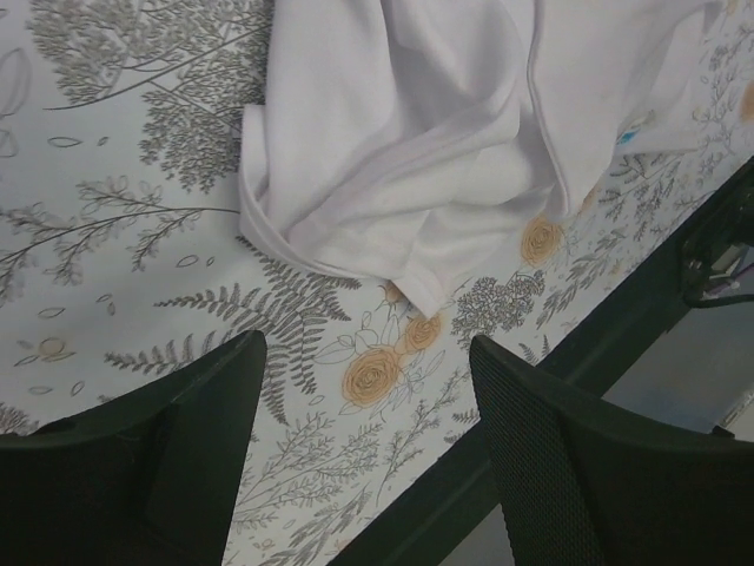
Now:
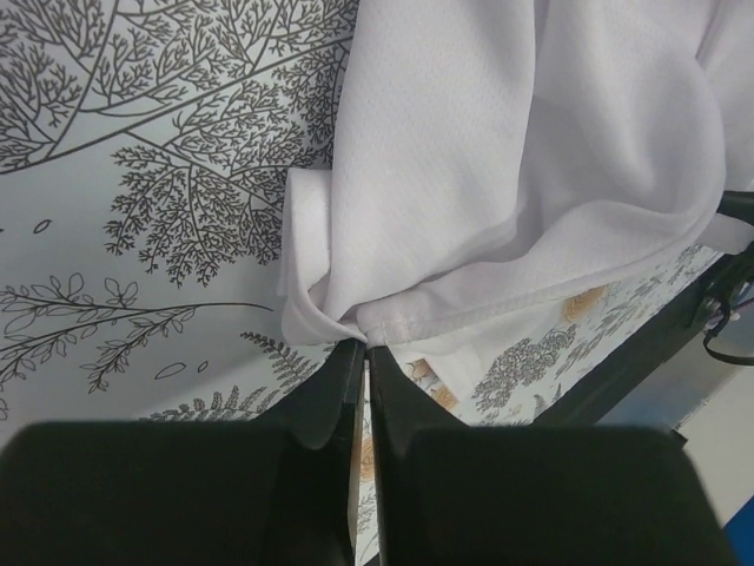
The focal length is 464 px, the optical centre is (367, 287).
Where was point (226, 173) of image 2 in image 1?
[213, 111]
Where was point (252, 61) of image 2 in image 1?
[222, 37]
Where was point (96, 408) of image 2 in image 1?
[137, 285]
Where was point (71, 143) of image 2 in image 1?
[119, 87]
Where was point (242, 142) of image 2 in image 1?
[221, 89]
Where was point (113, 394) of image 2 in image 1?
[149, 275]
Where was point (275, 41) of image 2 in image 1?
[235, 24]
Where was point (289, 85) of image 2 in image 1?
[247, 52]
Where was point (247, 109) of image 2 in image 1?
[222, 67]
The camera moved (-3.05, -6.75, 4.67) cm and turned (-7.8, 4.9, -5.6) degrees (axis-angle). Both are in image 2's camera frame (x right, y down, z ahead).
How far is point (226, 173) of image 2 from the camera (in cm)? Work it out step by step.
Same point in image 1: (213, 111)
Lens distortion: small
Corrected for the turn = (213, 111) rotated by (7.8, -4.9, 5.6) degrees = (179, 9)
Shift in y = 9 - 173 = -164 px
Pixels from centre = 9 - 287 = -278 px
Depth = (focal length * move down - pixels from centre * move ahead) / shift = (464 * (-6.75) - (-278) * 4.67) / (-164) = (-3132 - (-1298.26)) / (-164) = -1833.74 / (-164) = 11.2 cm
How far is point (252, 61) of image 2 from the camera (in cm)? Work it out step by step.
Same point in image 1: (222, 37)
Lens distortion: small
Corrected for the turn = (222, 37) rotated by (7.8, -4.9, 5.6) degrees = (193, -78)
Shift in y = -78 - 61 = -139 px
Pixels from centre = -78 - 287 = -365 px
Depth = (focal length * move down - pixels from centre * move ahead) / shift = (464 * (-6.75) - (-365) * 4.67) / (-139) = (-3132 - (-1704.55)) / (-139) = -1427.45 / (-139) = 10.3 cm
